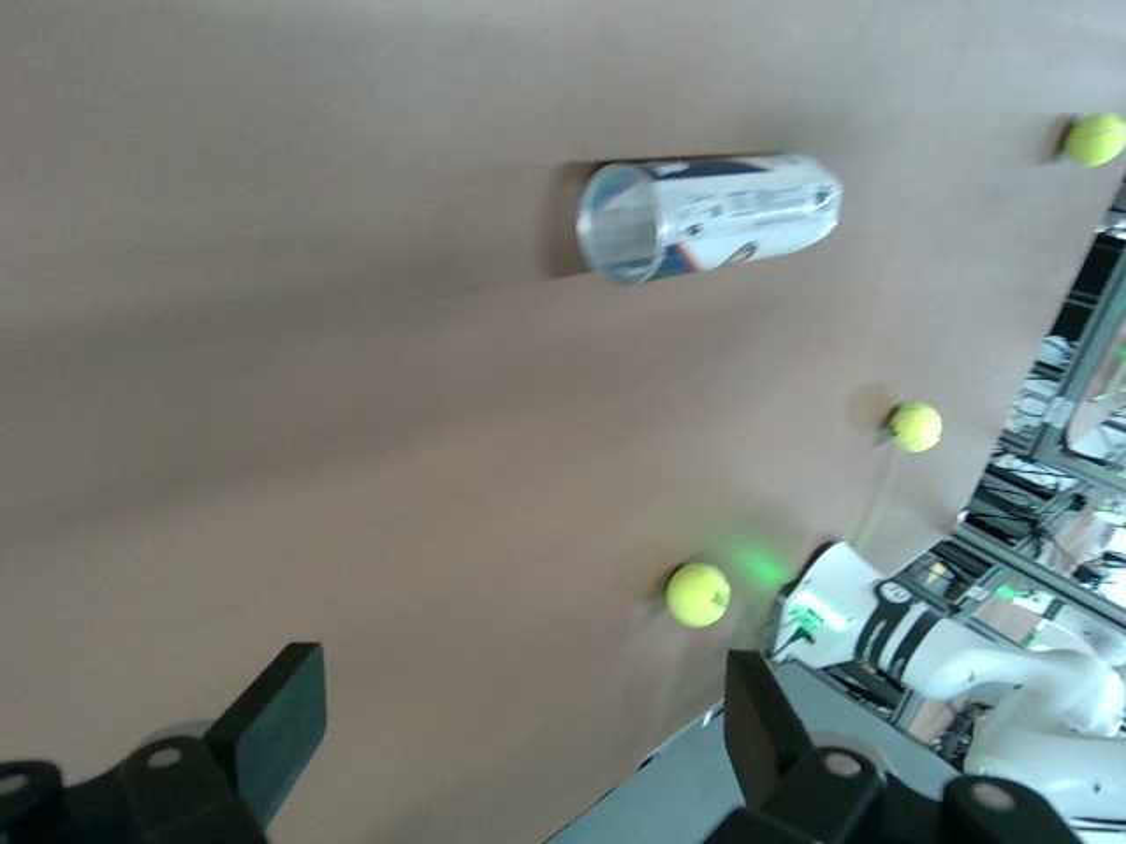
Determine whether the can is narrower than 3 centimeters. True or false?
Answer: False
